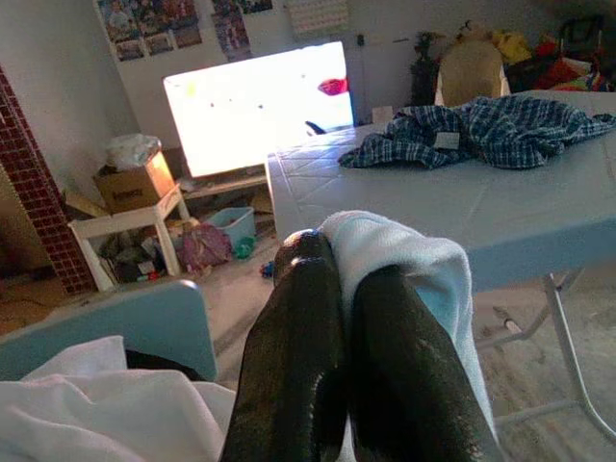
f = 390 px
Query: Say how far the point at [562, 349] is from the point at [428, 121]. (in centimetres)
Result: 58.4 cm
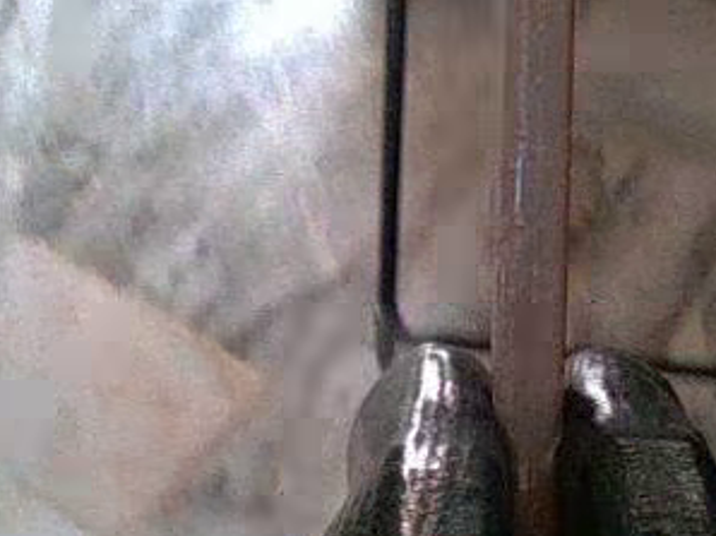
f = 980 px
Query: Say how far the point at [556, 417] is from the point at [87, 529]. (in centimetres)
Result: 77.6 cm
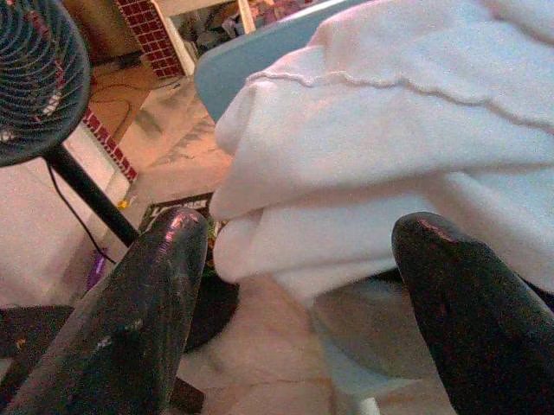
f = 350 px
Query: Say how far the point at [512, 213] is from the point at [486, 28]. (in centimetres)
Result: 8.1 cm
